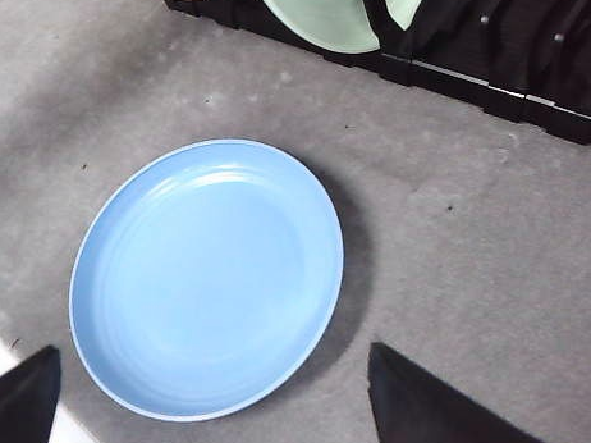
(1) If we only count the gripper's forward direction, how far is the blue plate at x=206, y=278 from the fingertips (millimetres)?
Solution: approx. 252 millimetres
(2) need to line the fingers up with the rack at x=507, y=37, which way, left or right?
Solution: right
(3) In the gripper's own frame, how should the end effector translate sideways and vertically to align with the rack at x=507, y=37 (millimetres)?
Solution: right by 184 millimetres, then up by 50 millimetres
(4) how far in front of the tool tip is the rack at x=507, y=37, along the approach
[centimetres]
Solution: approx. 27.7 centimetres
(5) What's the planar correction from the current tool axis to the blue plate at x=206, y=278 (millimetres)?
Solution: left by 4 millimetres, then down by 106 millimetres
